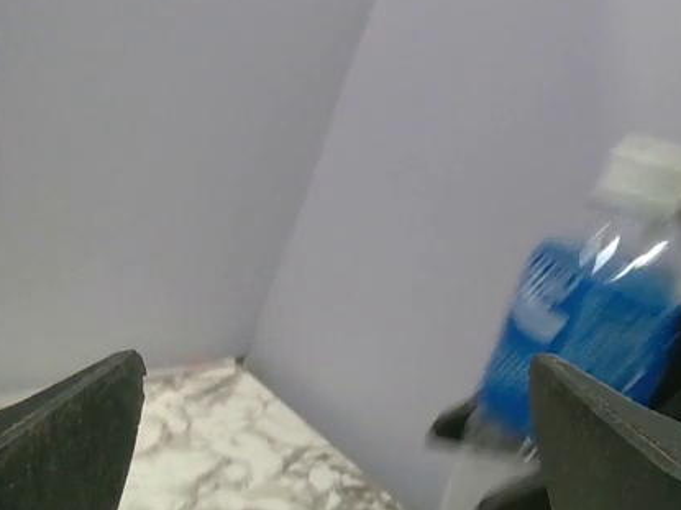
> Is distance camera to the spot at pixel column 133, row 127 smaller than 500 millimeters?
no
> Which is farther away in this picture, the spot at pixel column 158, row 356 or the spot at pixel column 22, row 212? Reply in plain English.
Between the spot at pixel column 158, row 356 and the spot at pixel column 22, row 212, the greater distance from the camera belongs to the spot at pixel column 158, row 356.
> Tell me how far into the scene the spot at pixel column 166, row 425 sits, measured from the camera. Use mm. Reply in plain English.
The camera sees the spot at pixel column 166, row 425 at a depth of 861 millimeters.
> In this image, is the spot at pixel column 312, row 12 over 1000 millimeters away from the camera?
no
